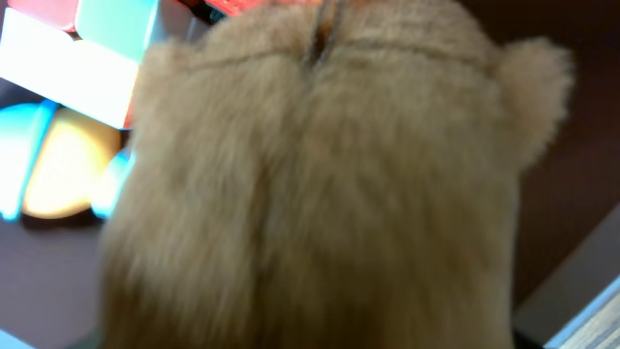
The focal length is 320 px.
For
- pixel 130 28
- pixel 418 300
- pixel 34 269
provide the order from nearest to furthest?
1. pixel 418 300
2. pixel 130 28
3. pixel 34 269

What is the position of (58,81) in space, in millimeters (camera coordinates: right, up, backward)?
(-86, 32, -106)

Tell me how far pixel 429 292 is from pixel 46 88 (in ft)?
0.44

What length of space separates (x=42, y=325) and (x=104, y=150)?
66 millimetres

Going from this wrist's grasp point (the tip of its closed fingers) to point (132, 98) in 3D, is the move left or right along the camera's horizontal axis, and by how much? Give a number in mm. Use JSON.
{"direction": "left", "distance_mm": 60}

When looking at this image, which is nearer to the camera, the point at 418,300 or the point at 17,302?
the point at 418,300

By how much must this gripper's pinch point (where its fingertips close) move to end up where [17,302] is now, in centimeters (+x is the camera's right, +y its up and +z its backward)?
(-10.4, -1.2, -1.6)

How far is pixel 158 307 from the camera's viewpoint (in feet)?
0.22

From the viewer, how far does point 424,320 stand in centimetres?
6.6

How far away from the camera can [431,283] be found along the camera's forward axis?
0.07 metres

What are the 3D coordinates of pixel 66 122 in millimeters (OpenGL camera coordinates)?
(-94, 20, -119)

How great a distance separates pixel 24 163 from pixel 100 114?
0.04 meters

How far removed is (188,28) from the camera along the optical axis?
11.1 cm

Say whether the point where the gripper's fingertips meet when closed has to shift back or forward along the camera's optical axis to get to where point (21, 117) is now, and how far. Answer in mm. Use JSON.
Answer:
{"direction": "forward", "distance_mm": 23}

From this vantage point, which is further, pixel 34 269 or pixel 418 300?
pixel 34 269

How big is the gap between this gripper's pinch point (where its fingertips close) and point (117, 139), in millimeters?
99

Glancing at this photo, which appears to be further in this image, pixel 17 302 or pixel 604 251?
pixel 17 302

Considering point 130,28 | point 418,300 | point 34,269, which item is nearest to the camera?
point 418,300

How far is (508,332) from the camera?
0.06m

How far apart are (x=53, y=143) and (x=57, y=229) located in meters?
0.04

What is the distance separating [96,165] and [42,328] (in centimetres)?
6.1

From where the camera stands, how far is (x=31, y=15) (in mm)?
101

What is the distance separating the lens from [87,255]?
0.419ft

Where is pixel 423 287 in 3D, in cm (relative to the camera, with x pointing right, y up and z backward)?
(2.4, -2.4, -6.8)

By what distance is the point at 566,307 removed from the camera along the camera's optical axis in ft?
0.23

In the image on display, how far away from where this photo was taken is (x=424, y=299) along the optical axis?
0.07 meters
